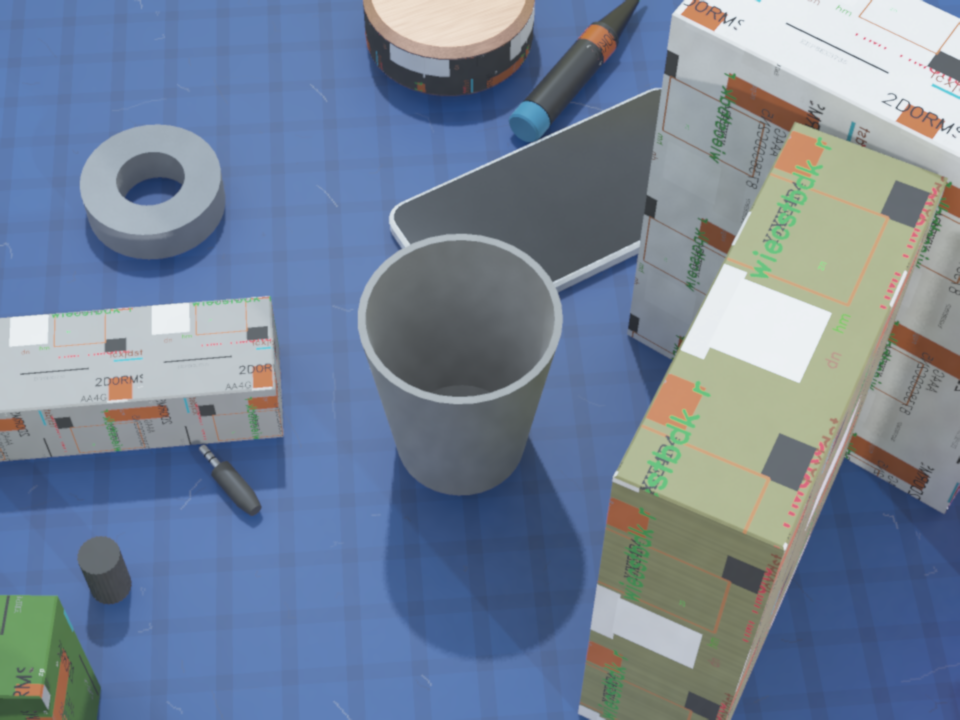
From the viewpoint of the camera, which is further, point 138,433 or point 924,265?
point 138,433

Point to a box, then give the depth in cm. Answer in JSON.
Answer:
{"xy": [751, 430], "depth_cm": 52.9}

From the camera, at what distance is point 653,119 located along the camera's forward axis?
33.10 inches

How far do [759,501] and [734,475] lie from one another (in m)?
0.011

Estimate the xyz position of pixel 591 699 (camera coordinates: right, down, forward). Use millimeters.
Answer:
(43, 131, 667)

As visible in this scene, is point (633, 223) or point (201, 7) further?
point (201, 7)

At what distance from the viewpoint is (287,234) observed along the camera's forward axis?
81.2cm

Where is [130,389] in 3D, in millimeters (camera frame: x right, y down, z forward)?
(-145, 12, 718)

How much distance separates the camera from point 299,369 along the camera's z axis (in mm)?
772

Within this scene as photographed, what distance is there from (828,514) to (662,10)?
0.973ft

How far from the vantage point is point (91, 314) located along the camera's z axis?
2.421 ft

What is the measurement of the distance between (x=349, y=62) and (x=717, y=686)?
0.403m

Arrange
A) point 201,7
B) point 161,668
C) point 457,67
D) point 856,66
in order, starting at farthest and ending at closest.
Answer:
1. point 201,7
2. point 457,67
3. point 161,668
4. point 856,66

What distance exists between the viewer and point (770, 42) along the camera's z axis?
1.975ft

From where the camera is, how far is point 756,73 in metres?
0.606

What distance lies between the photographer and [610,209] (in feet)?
2.661

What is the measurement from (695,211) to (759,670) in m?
0.186

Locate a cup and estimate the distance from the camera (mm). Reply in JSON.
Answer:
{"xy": [460, 347], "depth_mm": 744}

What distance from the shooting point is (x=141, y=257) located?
31.63 inches
